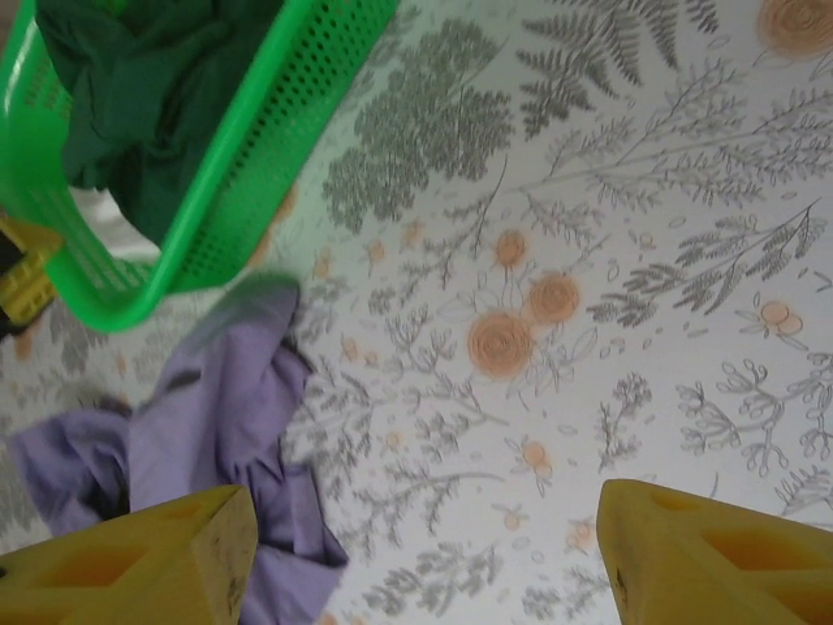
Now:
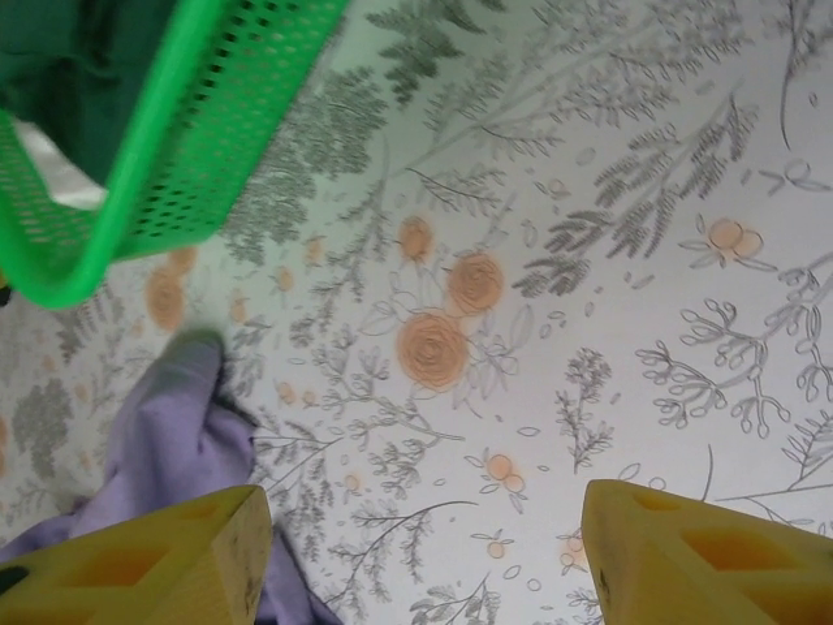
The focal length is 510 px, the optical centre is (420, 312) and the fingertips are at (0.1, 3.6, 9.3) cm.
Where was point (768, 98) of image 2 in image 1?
out of view
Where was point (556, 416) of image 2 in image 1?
[595, 422]
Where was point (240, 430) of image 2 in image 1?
[297, 371]
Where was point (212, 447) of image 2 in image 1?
[273, 380]
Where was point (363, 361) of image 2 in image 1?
[433, 339]
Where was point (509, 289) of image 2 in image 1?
[582, 311]
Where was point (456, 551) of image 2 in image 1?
[474, 516]
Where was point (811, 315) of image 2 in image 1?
[825, 391]
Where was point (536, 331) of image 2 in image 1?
[597, 350]
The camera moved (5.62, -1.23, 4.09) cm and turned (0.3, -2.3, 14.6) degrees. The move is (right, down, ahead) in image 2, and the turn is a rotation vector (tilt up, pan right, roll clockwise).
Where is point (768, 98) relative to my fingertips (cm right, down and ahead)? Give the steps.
Same point in image 1: out of view, so can't triangulate
Depth ≈ 17.6 cm
Right of the camera ≈ 12.2 cm
Down from the camera ≈ -7.5 cm
Offset = (right, down, depth) - fingertips = (12.2, -7.5, 17.6) - (0.1, 3.6, 9.3) = (12.1, -11.1, 8.3) cm
Would closing now pinch that exact spot? no
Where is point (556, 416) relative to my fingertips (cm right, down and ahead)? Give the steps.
Same point in image 1: (595, 422)
Lens distortion: small
Corrected for the turn = (595, 422) rotated by (-0.3, 2.3, -14.6) degrees = (641, 375)
Disparity in x = 641 - 556 = 85 px
Pixels from centre = 641 - 420 = 221 px
Depth = (focal length * move right - pixels from centre * move ahead) / disparity = (510 * 5.62 - 221 * 4.09) / 85 = (2866.2 - 903.89) / 85 = 1962.31 / 85 = 23.1 cm
Right of the camera = (x - centre x) * depth / focal length = (556 - 420) * 23.1 / 510 = 6.2 cm
Down from the camera = (y - centre y) * depth / focal length = (416 - 312) * 23.1 / 510 = 4.7 cm
Offset = (right, down, depth) - fingertips = (6.2, 4.7, 23.1) - (0.1, 3.6, 9.3) = (6.1, 1.1, 13.8) cm
Would closing now pinch that exact spot? no
